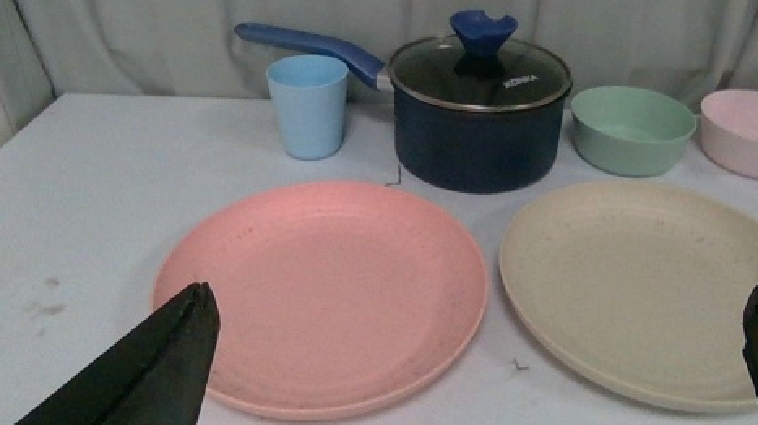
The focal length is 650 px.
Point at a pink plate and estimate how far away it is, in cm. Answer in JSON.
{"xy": [349, 286], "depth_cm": 46.9}
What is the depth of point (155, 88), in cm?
72.6
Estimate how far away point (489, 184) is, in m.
0.578
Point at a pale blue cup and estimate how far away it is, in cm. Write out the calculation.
Pixel: (305, 83)
Edges: (307, 55), (307, 158)
Span in the image = 158 - 55 = 103 px
True span ~ 10.0 cm
Distance from the camera = focal length * true span / span in the image = 650 * 10.0 / 103 = 63.1 cm
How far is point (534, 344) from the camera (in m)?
0.428
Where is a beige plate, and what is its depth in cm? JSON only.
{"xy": [630, 278], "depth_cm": 48.0}
